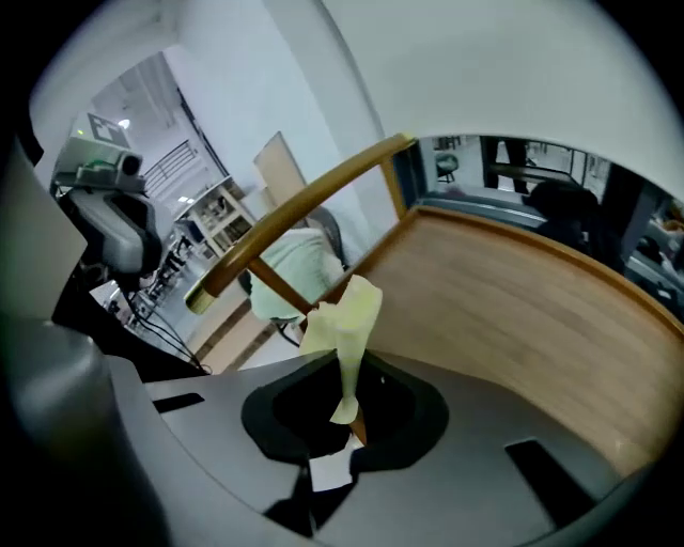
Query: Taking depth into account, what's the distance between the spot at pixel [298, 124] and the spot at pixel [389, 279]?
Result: The distance is about 0.655 m.
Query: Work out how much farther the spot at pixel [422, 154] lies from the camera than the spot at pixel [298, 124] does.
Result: The spot at pixel [422, 154] is farther by 0.239 m.
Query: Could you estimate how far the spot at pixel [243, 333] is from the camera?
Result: Looks like 1.077 m.
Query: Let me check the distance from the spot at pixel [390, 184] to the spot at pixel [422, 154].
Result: They're about 0.739 m apart.
